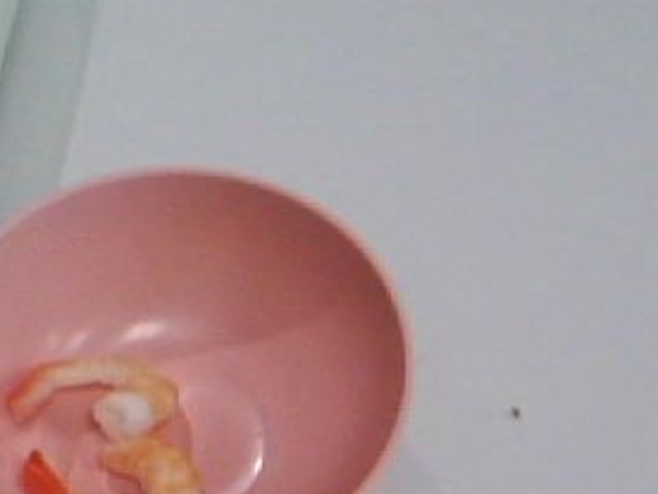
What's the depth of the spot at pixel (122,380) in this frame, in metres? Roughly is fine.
I'd say 0.35 m.

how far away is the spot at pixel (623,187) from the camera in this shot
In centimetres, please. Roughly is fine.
Roughly 44 cm from the viewpoint.

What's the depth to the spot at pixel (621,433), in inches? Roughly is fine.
The spot at pixel (621,433) sits about 15 in away.

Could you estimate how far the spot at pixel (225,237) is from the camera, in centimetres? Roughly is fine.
I'd say 37 cm.

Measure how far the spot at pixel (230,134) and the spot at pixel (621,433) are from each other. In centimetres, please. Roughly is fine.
Around 18 cm.

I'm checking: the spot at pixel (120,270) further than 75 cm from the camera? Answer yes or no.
no

